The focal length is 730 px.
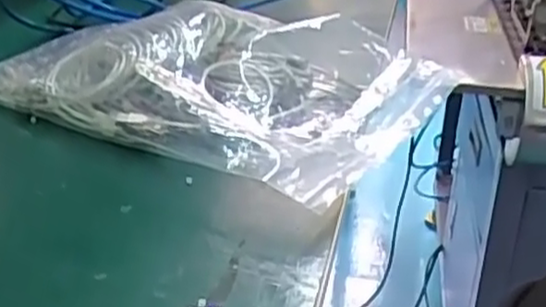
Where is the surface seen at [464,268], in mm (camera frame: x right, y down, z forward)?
(423, 254, 1627)

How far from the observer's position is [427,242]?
2021 mm

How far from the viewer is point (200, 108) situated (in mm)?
697

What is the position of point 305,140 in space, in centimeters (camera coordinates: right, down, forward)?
(3.0, -1.2, 68.2)

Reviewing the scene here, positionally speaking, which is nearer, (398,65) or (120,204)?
(120,204)

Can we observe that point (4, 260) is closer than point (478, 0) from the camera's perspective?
Yes

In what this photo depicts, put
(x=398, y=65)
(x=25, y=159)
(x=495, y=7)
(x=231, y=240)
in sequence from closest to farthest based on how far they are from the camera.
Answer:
1. (x=231, y=240)
2. (x=25, y=159)
3. (x=398, y=65)
4. (x=495, y=7)

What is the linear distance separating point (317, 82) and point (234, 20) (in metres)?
0.124

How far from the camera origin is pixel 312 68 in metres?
0.852

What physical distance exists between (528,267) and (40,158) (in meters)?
0.753

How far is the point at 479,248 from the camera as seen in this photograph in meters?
1.162

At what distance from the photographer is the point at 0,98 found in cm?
78.9

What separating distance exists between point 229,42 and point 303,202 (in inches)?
12.27

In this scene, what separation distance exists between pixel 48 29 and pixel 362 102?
1.709ft

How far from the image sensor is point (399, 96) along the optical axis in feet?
2.585

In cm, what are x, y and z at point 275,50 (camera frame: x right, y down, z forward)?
(0.3, -11.9, 85.0)

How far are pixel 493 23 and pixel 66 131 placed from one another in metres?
0.641

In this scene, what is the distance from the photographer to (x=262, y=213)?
584 millimetres

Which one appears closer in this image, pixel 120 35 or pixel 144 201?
pixel 144 201

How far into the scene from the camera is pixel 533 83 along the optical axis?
0.868 m

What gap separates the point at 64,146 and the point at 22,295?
259 millimetres

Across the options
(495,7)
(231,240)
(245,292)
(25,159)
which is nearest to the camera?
(245,292)

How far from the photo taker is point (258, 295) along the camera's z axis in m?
0.507
